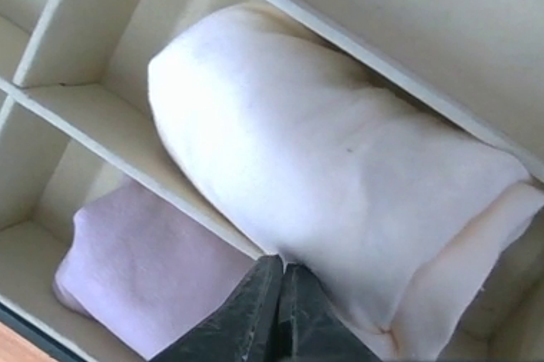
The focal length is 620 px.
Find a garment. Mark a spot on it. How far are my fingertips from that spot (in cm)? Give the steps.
Where the fingertips would meet: at (284, 273), depth ≈ 14.9 cm
Garment: at (362, 191), depth ≈ 13.4 cm
Forward = object depth − fingertip depth = 13.4 − 14.9 = -1.5 cm
Right of the fingertips ≈ 1.8 cm
Down from the fingertips ≈ -2.0 cm
Total distance = √(forward² + right² + down²) = √((-1.5)² + 1.8² + (-2.0)²) = 3.1 cm
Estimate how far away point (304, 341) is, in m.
0.093
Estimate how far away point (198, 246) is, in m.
0.186
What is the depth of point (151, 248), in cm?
18.2
